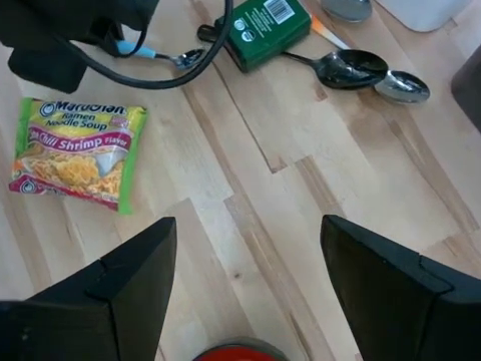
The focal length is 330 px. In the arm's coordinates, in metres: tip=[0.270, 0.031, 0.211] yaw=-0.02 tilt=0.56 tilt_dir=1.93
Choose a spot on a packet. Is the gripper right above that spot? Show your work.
Packet: pixel (76, 143)
Spot straight below the gripper: (286, 231)
Offset right in the picture ~ -0.200 m
Offset up in the picture ~ 0.084 m
Picture right, in the arm's axes = (cos(yaw), sin(yaw)) = (cos(-0.02), sin(-0.02)) = (1.000, -0.020)
Picture up, in the arm's axes = (-sin(yaw), cos(yaw)) = (0.020, 1.000)
Move = offset right * picture right + offset up * picture up = -0.200 * (1.000, -0.020) + 0.084 * (0.020, 1.000) = (-0.198, 0.088) m
New position = tip + move = (0.270, 0.031) + (-0.198, 0.088) = (0.072, 0.119) m
Distance to move = sqrt((-0.198)**2 + 0.088**2) = 0.217 m
Lined up (within 0.02 m)? 0.217 >= 0.02, so no
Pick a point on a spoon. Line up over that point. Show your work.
Spoon: pixel (350, 69)
Spot straight below the gripper: (286, 231)
Offset right in the picture ~ 0.065 m
Offset up in the picture ~ 0.153 m
Picture right, in the arm's axes = (cos(yaw), sin(yaw)) = (cos(-0.02), sin(-0.02)) = (1.000, -0.020)
Picture up, in the arm's axes = (-sin(yaw), cos(yaw)) = (0.020, 1.000)
Move = offset right * picture right + offset up * picture up = 0.065 * (1.000, -0.020) + 0.153 * (0.020, 1.000) = (0.068, 0.152) m
New position = tip + move = (0.270, 0.031) + (0.068, 0.152) = (0.338, 0.183) m
Distance to move = sqrt(0.068**2 + 0.152**2) = 0.167 m
Lined up already (within 0.02 m)? 0.167 >= 0.02, so no
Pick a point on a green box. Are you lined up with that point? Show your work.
Green box: pixel (272, 21)
Spot straight below the gripper: (286, 231)
Offset right in the picture ~ -0.008 m
Offset up in the picture ~ 0.205 m
Picture right, in the arm's axes = (cos(yaw), sin(yaw)) = (cos(-0.02), sin(-0.02)) = (1.000, -0.020)
Picture up, in the arm's axes = (-sin(yaw), cos(yaw)) = (0.020, 1.000)
Move = offset right * picture right + offset up * picture up = -0.008 * (1.000, -0.020) + 0.205 * (0.020, 1.000) = (-0.004, 0.205) m
New position = tip + move = (0.270, 0.031) + (-0.004, 0.205) = (0.266, 0.236) m
Distance to move = sqrt((-0.004)**2 + 0.205**2) = 0.205 m
Lined up (within 0.02 m)? 0.205 >= 0.02, so no
